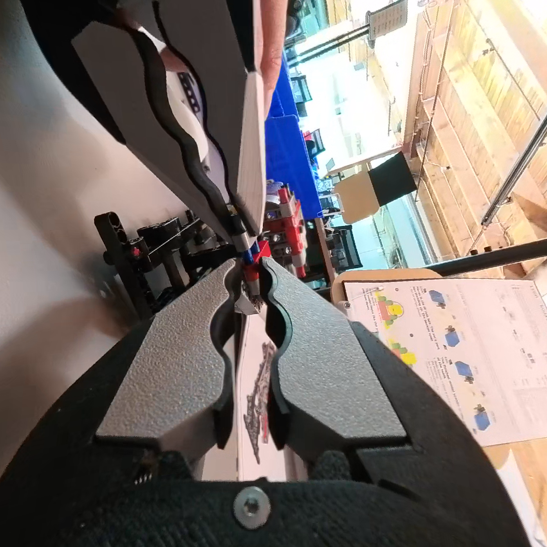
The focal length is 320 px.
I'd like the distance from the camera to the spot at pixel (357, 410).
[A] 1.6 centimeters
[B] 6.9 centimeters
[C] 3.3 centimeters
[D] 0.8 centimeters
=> [B]
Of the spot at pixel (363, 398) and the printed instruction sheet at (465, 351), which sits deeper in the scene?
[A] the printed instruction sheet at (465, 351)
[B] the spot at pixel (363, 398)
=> [A]
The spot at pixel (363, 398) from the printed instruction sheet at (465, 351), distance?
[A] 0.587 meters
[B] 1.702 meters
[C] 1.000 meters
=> [A]
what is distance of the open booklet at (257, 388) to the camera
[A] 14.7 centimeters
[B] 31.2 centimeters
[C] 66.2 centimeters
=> [B]
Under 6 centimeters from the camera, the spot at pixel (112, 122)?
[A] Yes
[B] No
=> [B]
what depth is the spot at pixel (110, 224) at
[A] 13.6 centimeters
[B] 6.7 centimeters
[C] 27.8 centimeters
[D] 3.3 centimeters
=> [A]
